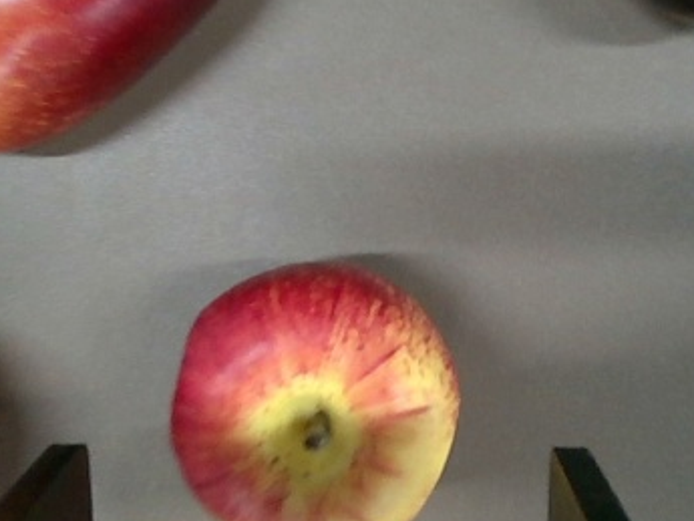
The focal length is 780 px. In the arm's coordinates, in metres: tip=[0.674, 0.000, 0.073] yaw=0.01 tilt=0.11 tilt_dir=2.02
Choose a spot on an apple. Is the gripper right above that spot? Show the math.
Apple: at (316, 405)
Where the gripper would land: (328, 463)
Gap right in the picture ≈ -0.003 m
Gap up in the picture ≈ 0.013 m
Picture right, in the arm's axes = (cos(yaw), sin(yaw)) = (cos(0.01), sin(0.01)) = (1.000, 0.010)
Picture up, in the arm's axes = (-sin(yaw), cos(yaw)) = (-0.010, 1.000)
Move = gap right × picture right + gap up × picture up = -0.003 × (1.000, 0.010) + 0.013 × (-0.010, 1.000) = (-0.003, 0.013) m
Goal = tip + move = (0.674, 0.000) + (-0.003, 0.013) = (0.671, 0.013) m
Distance to move = √((-0.003)² + 0.013²) = 0.013 m
Lined up (within 0.02 m)? 0.013 < 0.02, so yes
